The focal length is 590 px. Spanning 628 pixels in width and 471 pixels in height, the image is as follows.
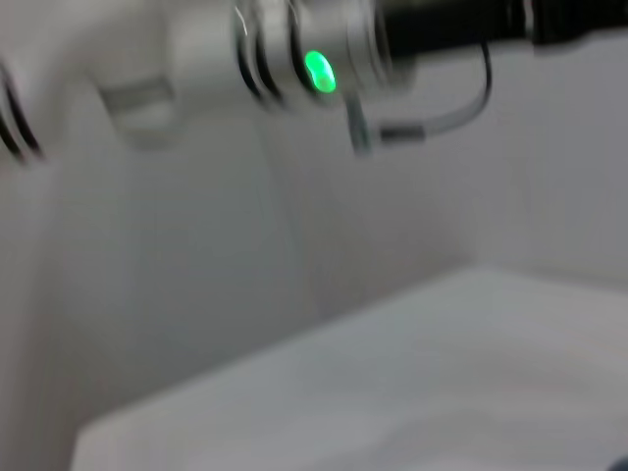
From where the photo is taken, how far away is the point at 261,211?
1296 mm

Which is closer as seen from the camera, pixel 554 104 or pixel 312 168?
pixel 554 104

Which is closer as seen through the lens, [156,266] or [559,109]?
[559,109]

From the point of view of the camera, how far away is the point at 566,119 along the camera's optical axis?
64.1 centimetres

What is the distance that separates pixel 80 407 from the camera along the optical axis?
131.4 cm

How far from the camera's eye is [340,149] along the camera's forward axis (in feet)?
3.328

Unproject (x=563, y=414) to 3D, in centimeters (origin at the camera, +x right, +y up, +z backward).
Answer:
(18.5, -13.5, -45.7)

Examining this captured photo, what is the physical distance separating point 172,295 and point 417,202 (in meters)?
0.632

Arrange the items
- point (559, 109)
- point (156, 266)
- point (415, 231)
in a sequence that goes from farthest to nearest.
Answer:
1. point (156, 266)
2. point (415, 231)
3. point (559, 109)

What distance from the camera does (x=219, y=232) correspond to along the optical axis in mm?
1284

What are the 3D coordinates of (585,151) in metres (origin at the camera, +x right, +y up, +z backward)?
(0.280, 0.091, -0.635)

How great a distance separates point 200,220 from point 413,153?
1.878 ft

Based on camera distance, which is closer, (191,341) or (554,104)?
(554,104)

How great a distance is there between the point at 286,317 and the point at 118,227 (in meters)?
0.410

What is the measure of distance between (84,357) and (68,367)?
0.042 metres

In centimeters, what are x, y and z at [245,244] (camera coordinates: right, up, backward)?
(-16.4, -1.7, -129.7)

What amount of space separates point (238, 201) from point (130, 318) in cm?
34.1

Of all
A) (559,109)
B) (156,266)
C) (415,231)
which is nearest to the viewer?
(559,109)

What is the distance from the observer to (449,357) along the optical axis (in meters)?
0.627

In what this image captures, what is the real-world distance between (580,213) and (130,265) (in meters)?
0.918

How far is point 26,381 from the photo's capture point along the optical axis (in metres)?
1.286

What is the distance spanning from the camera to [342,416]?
0.570m

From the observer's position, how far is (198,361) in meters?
1.317
